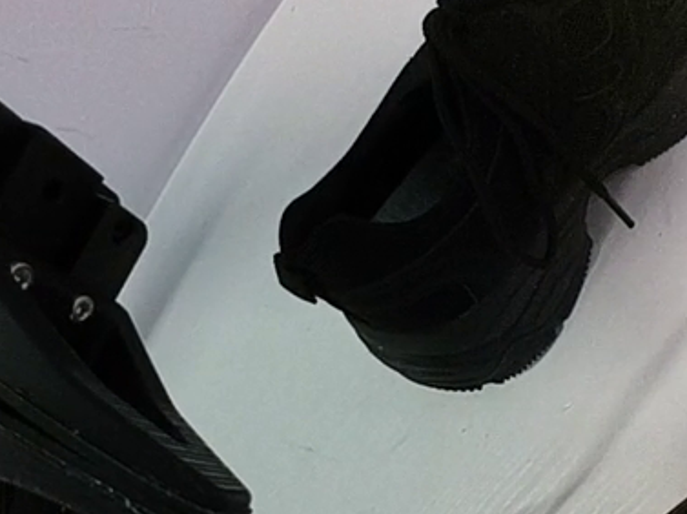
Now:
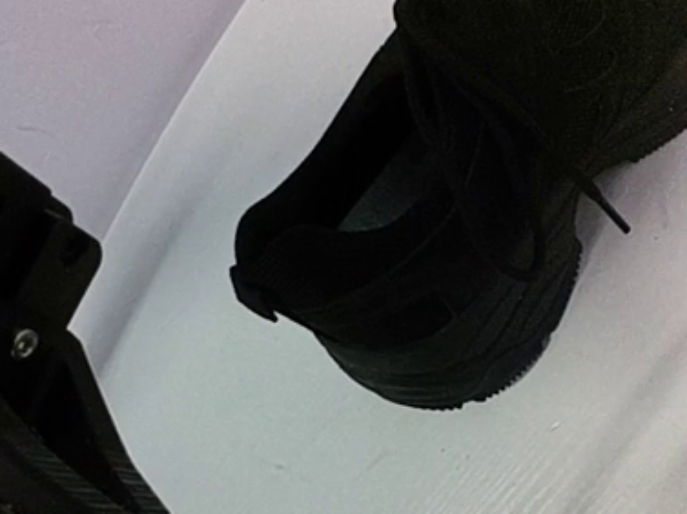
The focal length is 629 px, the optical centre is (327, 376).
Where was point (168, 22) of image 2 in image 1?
[201, 30]
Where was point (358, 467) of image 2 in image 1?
[383, 447]
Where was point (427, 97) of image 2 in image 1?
[453, 104]
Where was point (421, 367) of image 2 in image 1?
[445, 349]
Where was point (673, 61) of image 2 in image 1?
[675, 72]
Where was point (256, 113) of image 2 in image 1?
[287, 118]
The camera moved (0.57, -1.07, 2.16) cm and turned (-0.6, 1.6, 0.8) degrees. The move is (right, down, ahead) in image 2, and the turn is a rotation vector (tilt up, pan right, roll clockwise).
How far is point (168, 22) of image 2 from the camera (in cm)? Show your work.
Match in image 1: (201, 30)
Lens distortion: too large to triangulate
Depth ≈ 48.0 cm
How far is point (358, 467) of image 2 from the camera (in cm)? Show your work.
Match in image 1: (383, 447)
Lens distortion: small
Without the rotation = (383, 447) rotated by (0.6, -1.6, -0.8) degrees = (366, 440)
Shift in y = 440 - 467 = -27 px
Pixels from centre = 440 - 376 = 64 px
Depth = (focal length · move down - pixels from centre · move ahead) / shift = (629 · (-1.07) - 64 · 2.16) / (-27) = (-673.03 - 138.24) / (-27) = -811.27 / (-27) = 30.0 cm
